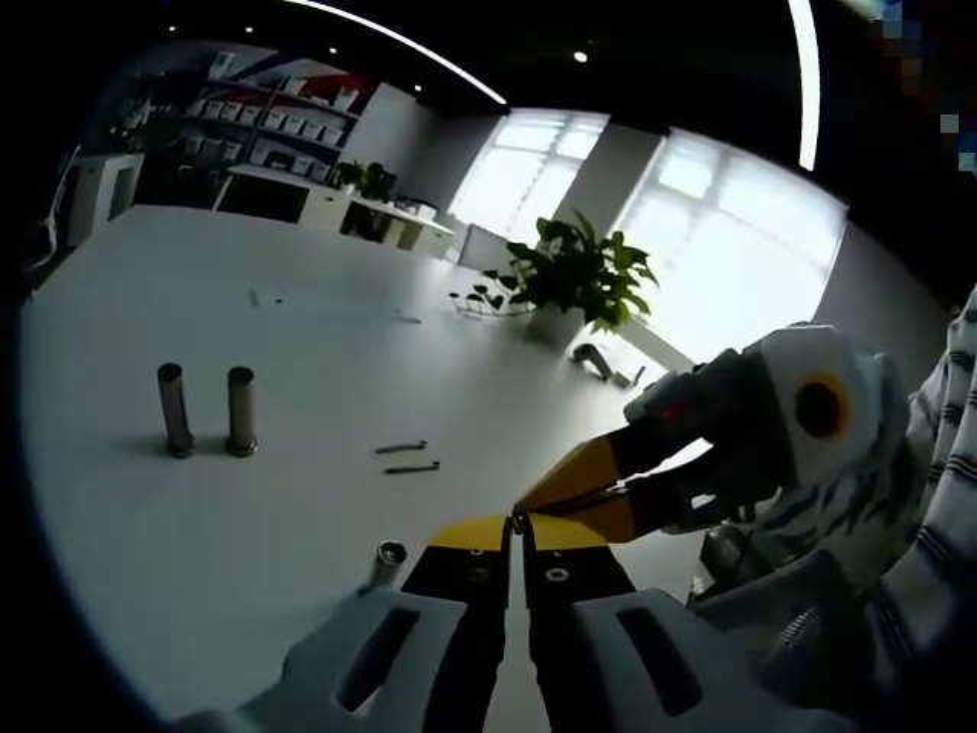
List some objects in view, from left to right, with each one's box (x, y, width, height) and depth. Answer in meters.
white desk: [214, 165, 241, 93], 2.122 m
metal cylinder: [226, 366, 30, 91], 0.166 m
green potted plant: [336, 160, 30, 35], 2.394 m
green potted plant: [359, 162, 36, 40], 2.950 m
metal cylinder: [366, 541, 42, 47], 0.124 m
green potted plant: [466, 211, 192, 137], 0.784 m

